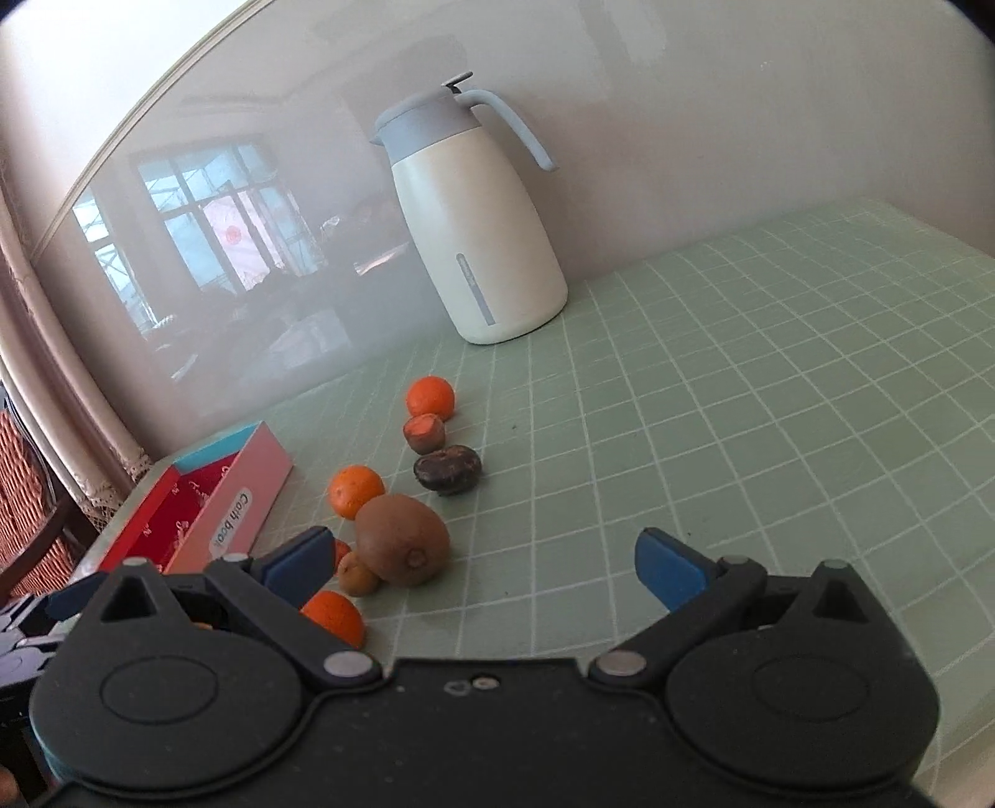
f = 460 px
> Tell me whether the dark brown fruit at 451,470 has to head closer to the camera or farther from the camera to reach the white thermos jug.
farther
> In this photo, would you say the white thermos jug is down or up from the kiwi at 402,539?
up
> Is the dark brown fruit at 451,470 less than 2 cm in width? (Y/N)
N
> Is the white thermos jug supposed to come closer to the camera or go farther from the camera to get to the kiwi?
closer
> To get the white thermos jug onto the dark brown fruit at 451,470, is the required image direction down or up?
down
